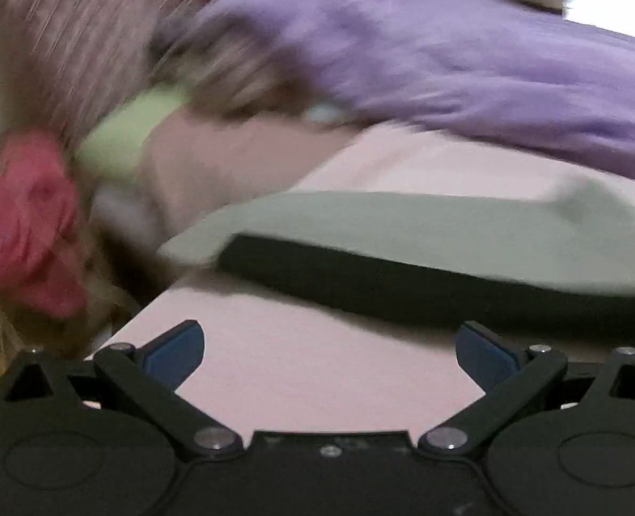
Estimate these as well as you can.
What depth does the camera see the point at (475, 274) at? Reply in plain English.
The camera sees the point at (475, 274) at a depth of 339 millimetres.
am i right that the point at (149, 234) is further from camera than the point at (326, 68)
Yes.
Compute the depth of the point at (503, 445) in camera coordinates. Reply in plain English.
The picture puts the point at (503, 445) at a depth of 56 millimetres.
